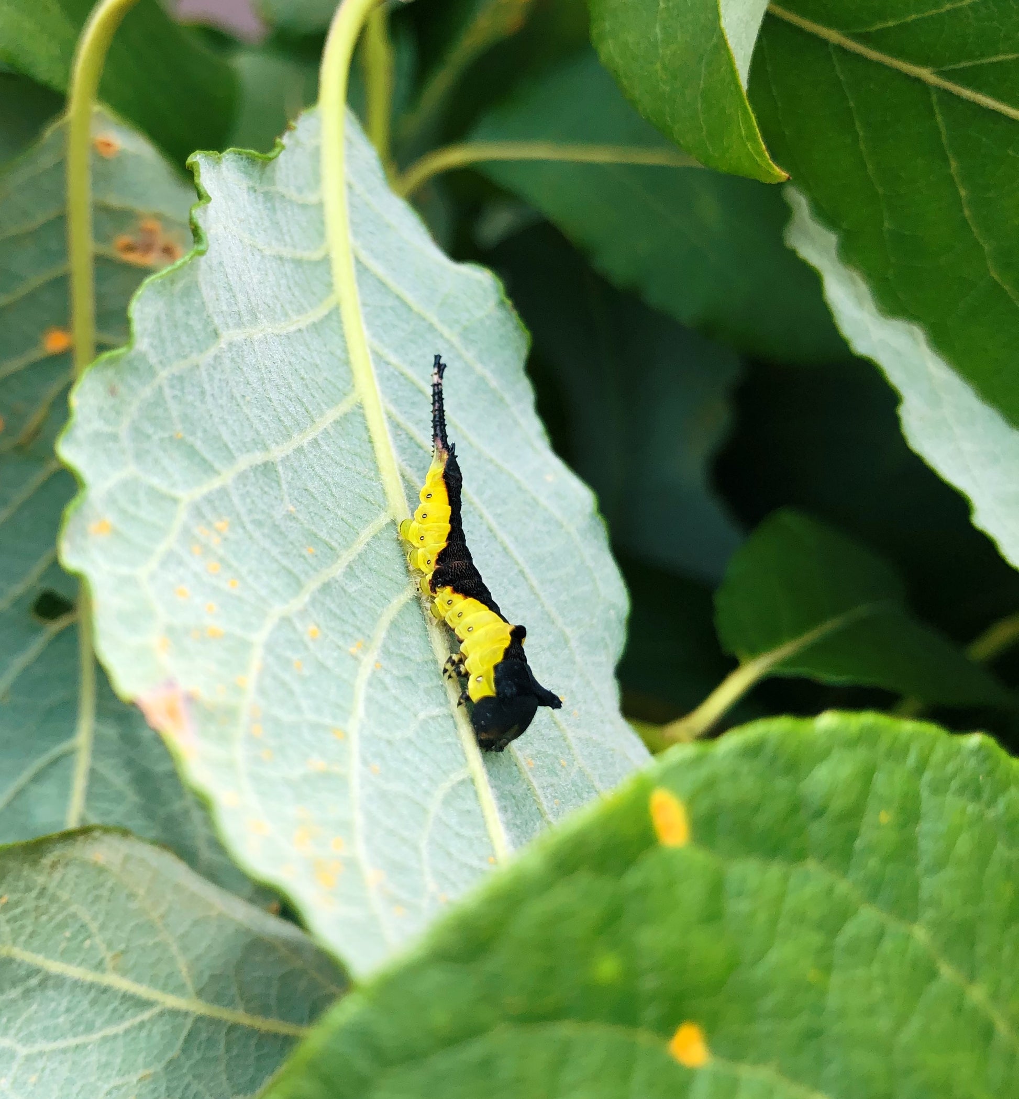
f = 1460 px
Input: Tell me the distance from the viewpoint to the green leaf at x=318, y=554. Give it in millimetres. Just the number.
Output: 62
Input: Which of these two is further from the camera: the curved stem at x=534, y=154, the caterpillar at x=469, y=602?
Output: curved stem
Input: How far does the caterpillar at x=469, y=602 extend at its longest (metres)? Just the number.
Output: 0.018
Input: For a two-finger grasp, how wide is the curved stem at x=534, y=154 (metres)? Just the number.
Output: 0.001
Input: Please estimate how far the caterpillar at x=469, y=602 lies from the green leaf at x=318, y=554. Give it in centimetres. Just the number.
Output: 0.9
